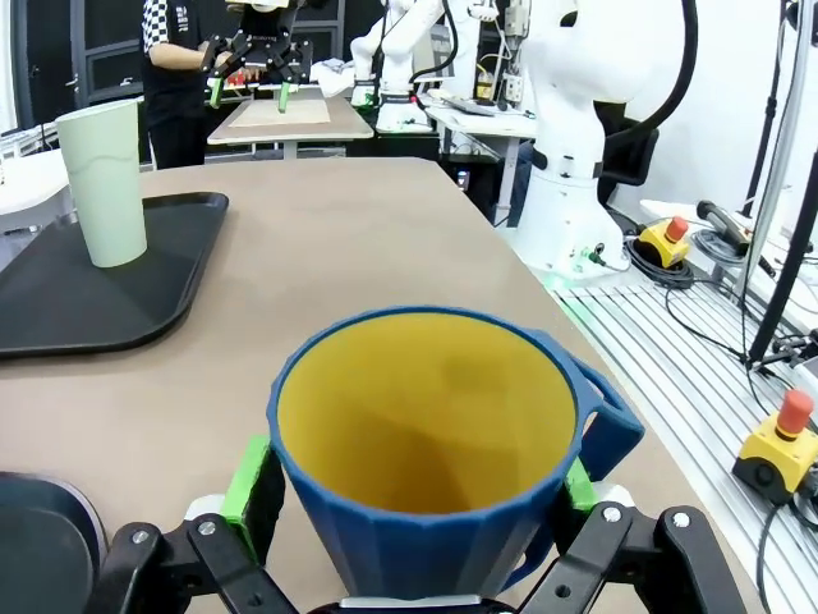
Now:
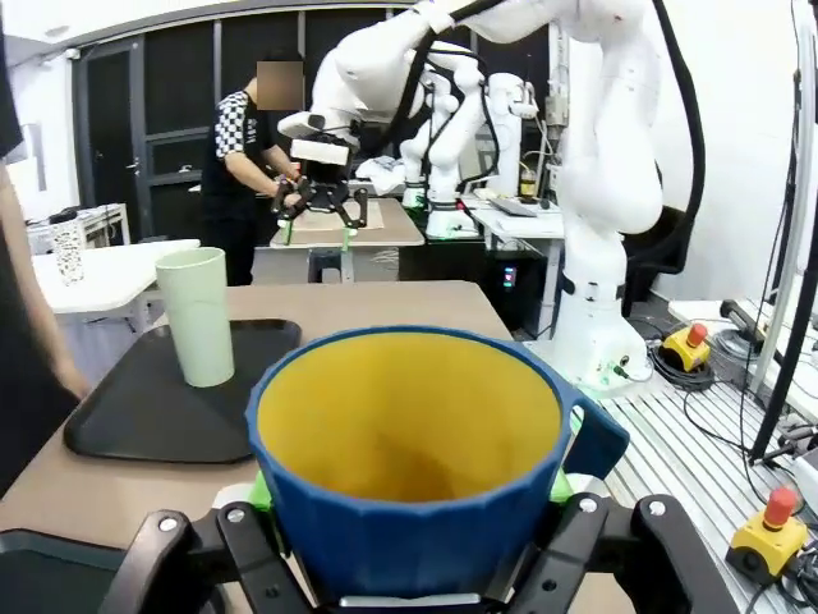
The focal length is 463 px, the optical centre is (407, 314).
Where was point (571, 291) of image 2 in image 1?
[544, 165]
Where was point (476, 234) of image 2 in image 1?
[429, 129]
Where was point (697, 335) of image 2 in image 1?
[677, 229]
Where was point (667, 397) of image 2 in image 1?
[646, 292]
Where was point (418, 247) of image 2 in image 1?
[367, 140]
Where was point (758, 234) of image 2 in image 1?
[723, 153]
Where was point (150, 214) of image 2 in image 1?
hidden
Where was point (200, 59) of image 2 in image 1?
out of view
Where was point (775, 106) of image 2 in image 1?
[748, 31]
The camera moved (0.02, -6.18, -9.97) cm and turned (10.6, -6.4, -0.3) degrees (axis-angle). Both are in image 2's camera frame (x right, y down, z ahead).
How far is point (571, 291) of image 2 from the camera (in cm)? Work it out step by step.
Match in image 1: (544, 165)
Lens distortion: too large to triangulate
Depth by eye ≈ 76.7 cm
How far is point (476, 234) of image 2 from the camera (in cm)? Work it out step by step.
Match in image 1: (429, 129)
Lens distortion: too large to triangulate
Depth by eye ≈ 184.8 cm
